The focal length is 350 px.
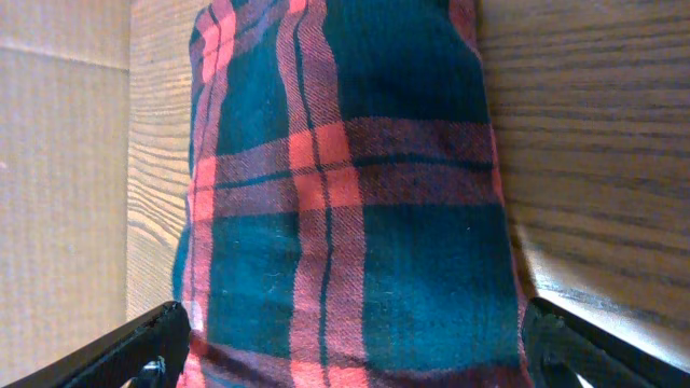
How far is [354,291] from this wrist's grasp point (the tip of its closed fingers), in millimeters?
13

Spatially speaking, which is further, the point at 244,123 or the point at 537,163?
the point at 244,123

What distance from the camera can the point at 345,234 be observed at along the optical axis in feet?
0.362

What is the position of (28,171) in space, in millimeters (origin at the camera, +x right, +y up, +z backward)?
(-255, 18, -277)

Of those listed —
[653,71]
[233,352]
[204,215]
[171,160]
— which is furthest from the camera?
[171,160]

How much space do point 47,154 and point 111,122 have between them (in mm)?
53

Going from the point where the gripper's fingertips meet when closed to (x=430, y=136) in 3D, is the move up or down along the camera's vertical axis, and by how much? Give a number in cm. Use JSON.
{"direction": "up", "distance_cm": 5.2}

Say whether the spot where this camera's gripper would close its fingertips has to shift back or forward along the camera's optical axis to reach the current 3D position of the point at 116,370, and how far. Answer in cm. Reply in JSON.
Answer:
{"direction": "back", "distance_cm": 2.7}

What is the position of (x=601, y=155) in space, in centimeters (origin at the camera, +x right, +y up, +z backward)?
(7.9, 1.2, -10.7)

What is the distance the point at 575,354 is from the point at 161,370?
0.297 feet

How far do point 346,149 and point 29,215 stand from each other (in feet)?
1.024

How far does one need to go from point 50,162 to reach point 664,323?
1.271 feet

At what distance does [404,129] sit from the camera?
108 millimetres

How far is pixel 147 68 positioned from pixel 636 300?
1.101 feet

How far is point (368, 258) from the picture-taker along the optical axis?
0.347ft

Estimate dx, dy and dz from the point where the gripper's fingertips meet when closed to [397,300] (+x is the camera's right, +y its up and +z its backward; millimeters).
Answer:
(16, 3, -7)

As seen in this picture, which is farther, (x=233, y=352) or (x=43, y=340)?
(x=43, y=340)

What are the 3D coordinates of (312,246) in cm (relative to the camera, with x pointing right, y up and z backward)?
(-1.2, -1.7, -11.7)

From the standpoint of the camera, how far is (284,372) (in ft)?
0.382

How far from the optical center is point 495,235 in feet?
0.343

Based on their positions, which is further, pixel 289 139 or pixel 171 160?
pixel 171 160

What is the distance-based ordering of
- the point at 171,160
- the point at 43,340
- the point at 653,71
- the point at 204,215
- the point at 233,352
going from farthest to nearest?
the point at 43,340 > the point at 171,160 > the point at 204,215 > the point at 233,352 > the point at 653,71

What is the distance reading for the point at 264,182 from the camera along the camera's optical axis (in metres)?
0.134

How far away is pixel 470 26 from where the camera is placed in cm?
12.1

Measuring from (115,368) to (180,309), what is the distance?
0.98 inches

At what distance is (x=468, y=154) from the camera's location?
0.362ft

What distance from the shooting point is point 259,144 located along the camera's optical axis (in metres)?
0.138
